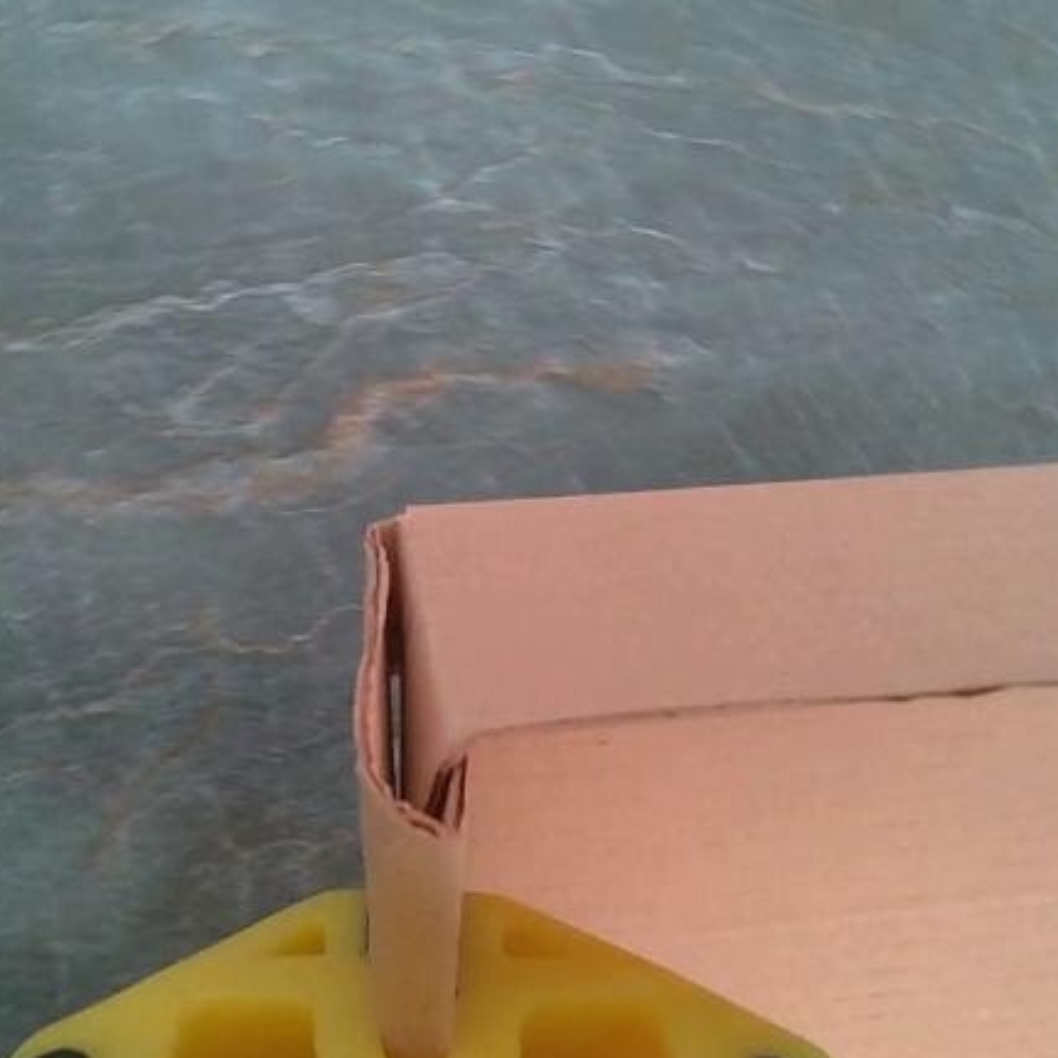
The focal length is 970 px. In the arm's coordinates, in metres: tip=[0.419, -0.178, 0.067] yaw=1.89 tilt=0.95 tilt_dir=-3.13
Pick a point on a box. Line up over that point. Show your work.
Box: pixel (813, 830)
Where the gripper would land: (275, 983)
Offset right in the image ≈ 0.049 m
Offset up in the image ≈ 0.014 m
Image right, in the arm's axes = (cos(yaw), sin(yaw)) = (cos(1.89), sin(1.89)) = (-0.314, 0.949)
Image up, in the arm's axes = (-sin(yaw), cos(yaw)) = (-0.949, -0.314)
Move = offset right · image right + offset up · image up = 0.049 · (-0.314, 0.949) + 0.014 · (-0.949, -0.314) = (-0.029, 0.042) m
New position = tip + move = (0.419, -0.178) + (-0.029, 0.042) = (0.390, -0.136) m
Distance to move = √((-0.029)² + 0.042²) = 0.051 m
Already lined up (within 0.02 m)? 0.051 ≥ 0.02, so no
